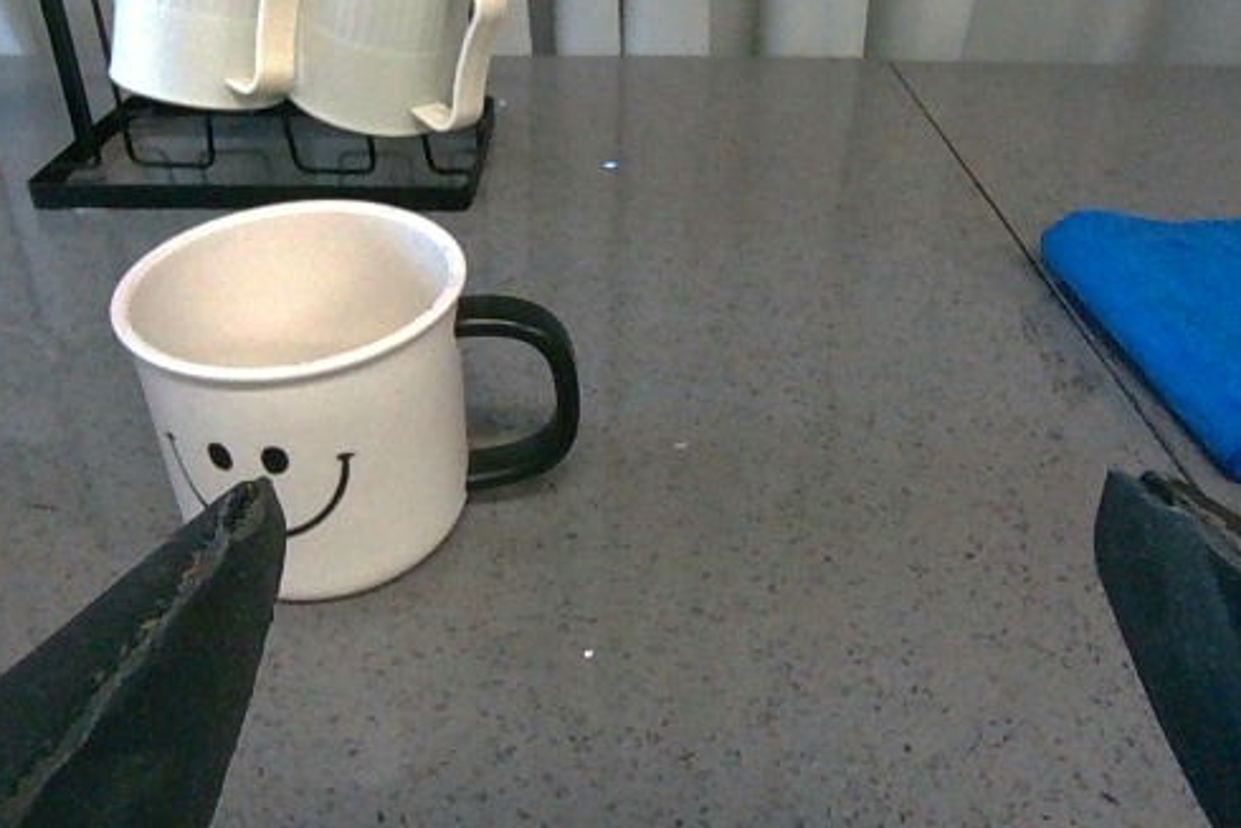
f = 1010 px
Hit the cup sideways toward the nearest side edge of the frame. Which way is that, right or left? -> left
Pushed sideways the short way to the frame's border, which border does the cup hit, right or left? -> left
